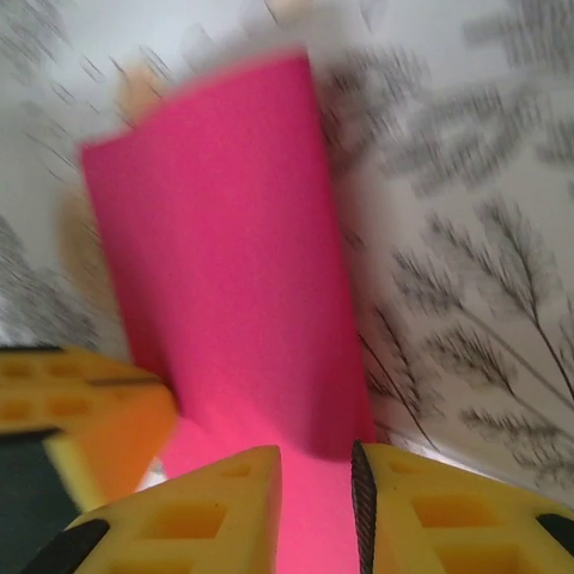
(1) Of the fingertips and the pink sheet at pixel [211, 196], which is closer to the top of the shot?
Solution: the pink sheet at pixel [211, 196]
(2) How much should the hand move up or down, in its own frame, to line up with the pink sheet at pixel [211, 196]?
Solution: 1.8 inches up
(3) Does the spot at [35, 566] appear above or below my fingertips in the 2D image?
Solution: below
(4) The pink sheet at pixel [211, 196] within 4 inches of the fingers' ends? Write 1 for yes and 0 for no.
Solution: 1
